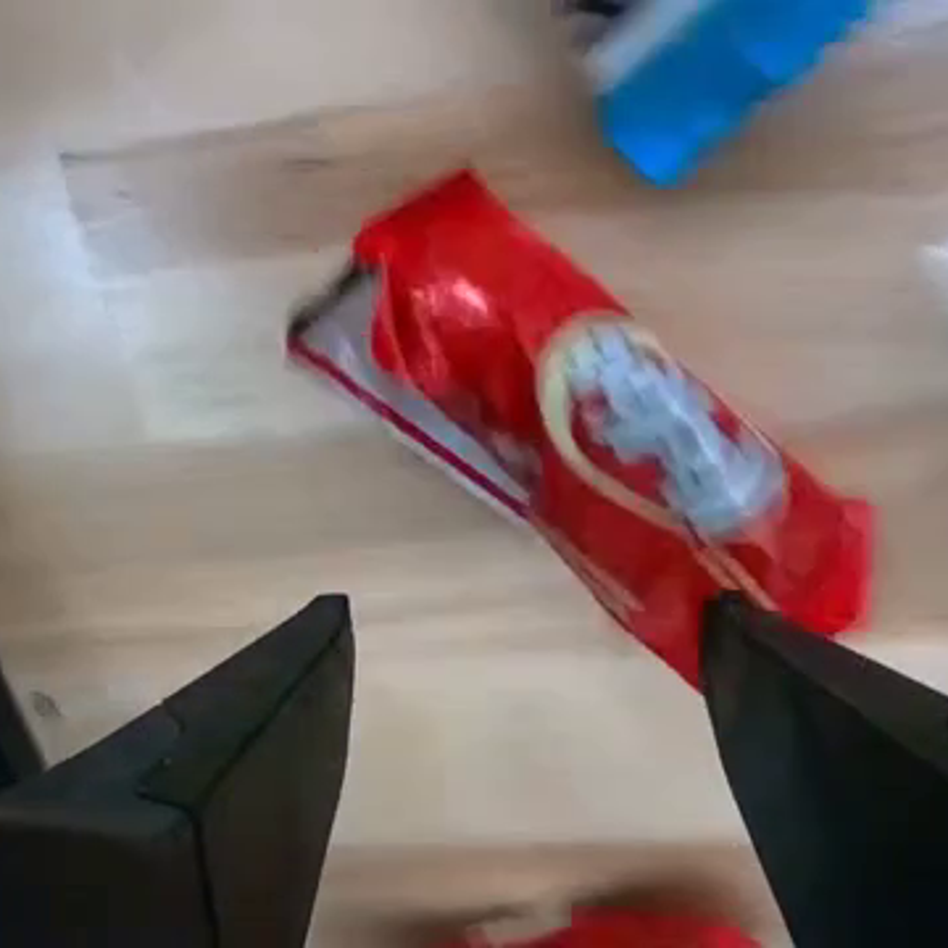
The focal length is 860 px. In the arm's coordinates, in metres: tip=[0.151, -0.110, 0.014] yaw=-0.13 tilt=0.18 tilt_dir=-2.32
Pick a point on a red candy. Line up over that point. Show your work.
Red candy: at (591, 433)
Where the gripper would land: (535, 517)
Error right in the picture ≈ 0.007 m
Error up in the picture ≈ 0.024 m
Picture right, in the arm's axes = (cos(yaw), sin(yaw)) = (cos(-0.13), sin(-0.13)) = (0.992, -0.130)
Picture up, in the arm's axes = (-sin(yaw), cos(yaw)) = (0.130, 0.992)
Move = error right * picture right + error up * picture up = 0.007 * (0.992, -0.130) + 0.024 * (0.130, 0.992) = (0.010, 0.023) m
Goal = tip + move = (0.151, -0.110) + (0.010, 0.023) = (0.161, -0.087) m
Distance to move = sqrt(0.010^2 + 0.023^2) = 0.025 m
Lined up to begin with (within 0.02 m)? 0.025 >= 0.02, so no
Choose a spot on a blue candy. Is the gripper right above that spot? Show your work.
Blue candy: at (736, 53)
Where the gripper would land: (535, 517)
Error right in the picture ≈ 0.020 m
Error up in the picture ≈ 0.065 m
Picture right, in the arm's axes = (cos(yaw), sin(yaw)) = (cos(-0.13), sin(-0.13)) = (0.992, -0.130)
Picture up, in the arm's axes = (-sin(yaw), cos(yaw)) = (0.130, 0.992)
Move = error right * picture right + error up * picture up = 0.020 * (0.992, -0.130) + 0.065 * (0.130, 0.992) = (0.028, 0.062) m
Goal = tip + move = (0.151, -0.110) + (0.028, 0.062) = (0.179, -0.048) m
Distance to move = sqrt(0.028^2 + 0.062^2) = 0.068 m
Lined up (within 0.02 m)? 0.068 >= 0.02, so no
